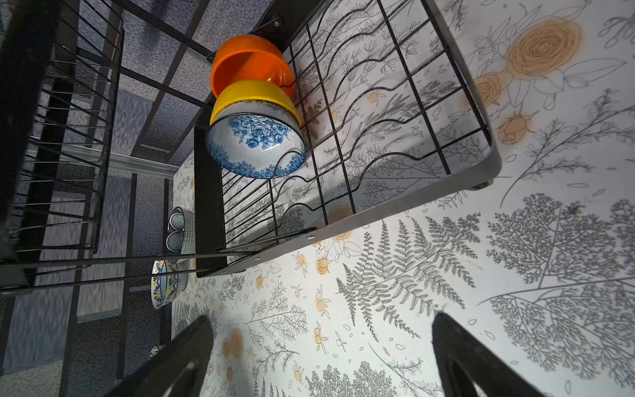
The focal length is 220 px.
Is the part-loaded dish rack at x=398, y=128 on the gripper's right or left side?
Right
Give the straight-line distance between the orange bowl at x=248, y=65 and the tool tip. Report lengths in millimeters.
About 340 millimeters
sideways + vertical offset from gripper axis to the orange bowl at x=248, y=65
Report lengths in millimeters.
Left 108 millimeters, up 107 millimeters
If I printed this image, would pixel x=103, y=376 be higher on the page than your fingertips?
No
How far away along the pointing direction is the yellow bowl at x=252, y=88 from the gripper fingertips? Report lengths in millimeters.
About 207 millimeters
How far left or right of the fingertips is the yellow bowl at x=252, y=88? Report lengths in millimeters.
Left 77 millimeters
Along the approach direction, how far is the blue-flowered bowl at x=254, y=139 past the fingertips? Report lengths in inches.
About 10.2 inches
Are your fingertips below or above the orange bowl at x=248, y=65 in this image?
Below
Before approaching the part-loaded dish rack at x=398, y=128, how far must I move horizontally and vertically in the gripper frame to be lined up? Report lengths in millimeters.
Right 78 millimeters, up 47 millimeters
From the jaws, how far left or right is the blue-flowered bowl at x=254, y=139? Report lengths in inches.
Left 3.8 inches
